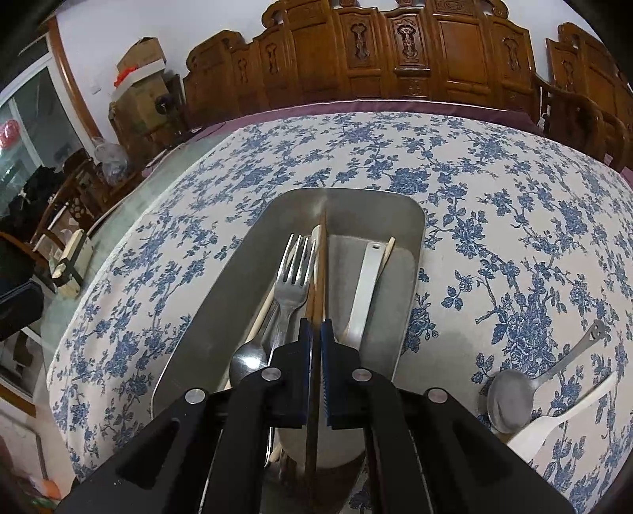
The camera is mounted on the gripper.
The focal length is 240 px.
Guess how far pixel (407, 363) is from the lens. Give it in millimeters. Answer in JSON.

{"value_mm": 143}

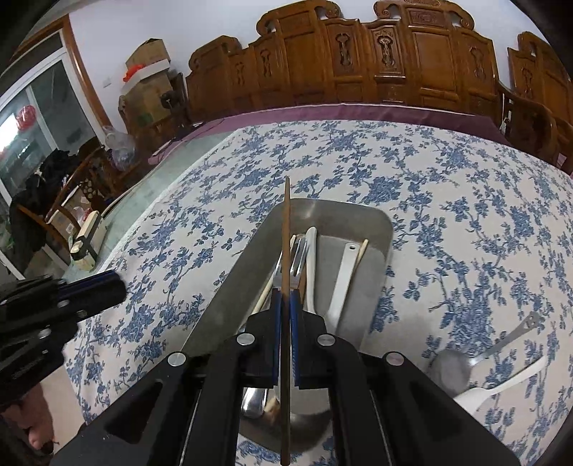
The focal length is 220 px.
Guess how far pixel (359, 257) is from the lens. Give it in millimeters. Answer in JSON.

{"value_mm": 211}

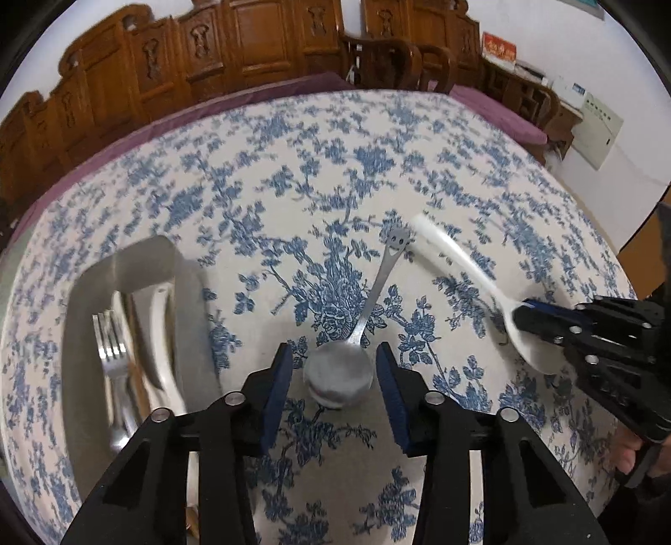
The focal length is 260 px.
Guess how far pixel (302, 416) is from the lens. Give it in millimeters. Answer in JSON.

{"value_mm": 148}

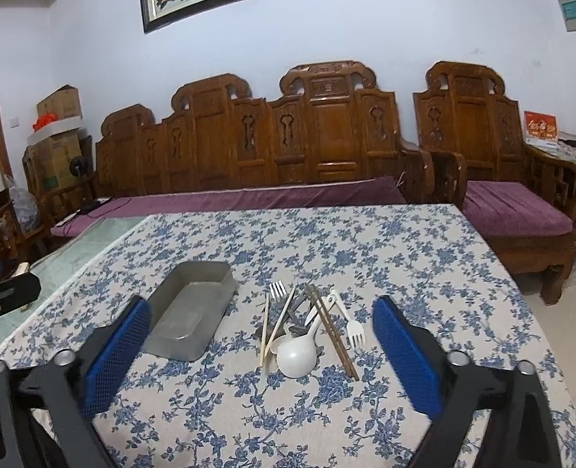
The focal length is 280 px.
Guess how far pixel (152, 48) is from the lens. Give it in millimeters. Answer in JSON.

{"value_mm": 1393}

